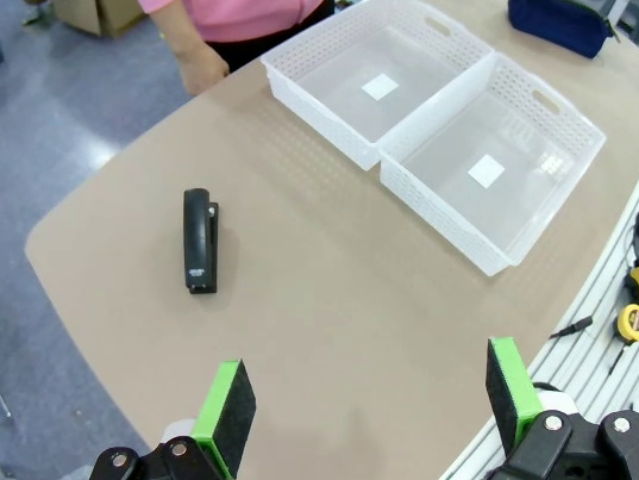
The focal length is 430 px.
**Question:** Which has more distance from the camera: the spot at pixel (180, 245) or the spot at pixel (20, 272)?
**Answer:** The spot at pixel (20, 272)

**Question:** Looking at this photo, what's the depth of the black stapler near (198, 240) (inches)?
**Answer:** About 18.7 in

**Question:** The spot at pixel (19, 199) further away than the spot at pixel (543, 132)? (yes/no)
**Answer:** Yes

